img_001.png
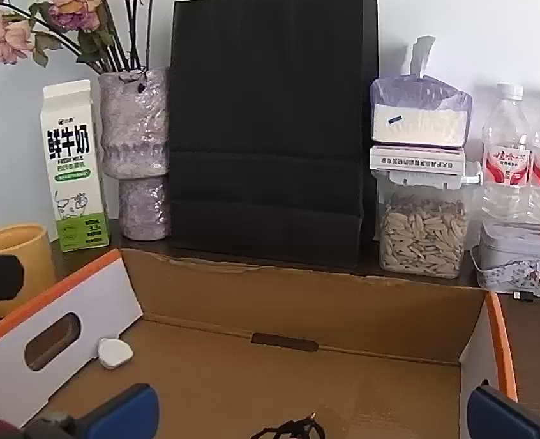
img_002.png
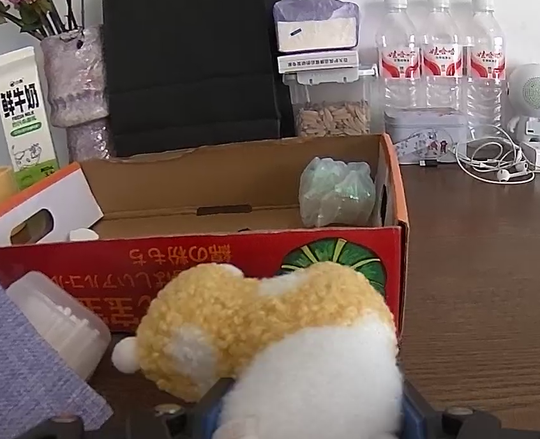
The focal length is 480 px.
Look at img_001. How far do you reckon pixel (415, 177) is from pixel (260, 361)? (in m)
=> 0.248 m
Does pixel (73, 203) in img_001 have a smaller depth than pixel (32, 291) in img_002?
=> No
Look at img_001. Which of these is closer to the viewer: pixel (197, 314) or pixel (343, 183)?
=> Pixel (197, 314)
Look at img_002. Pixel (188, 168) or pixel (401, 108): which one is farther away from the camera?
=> Pixel (401, 108)
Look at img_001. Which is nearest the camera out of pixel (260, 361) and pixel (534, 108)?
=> Pixel (260, 361)
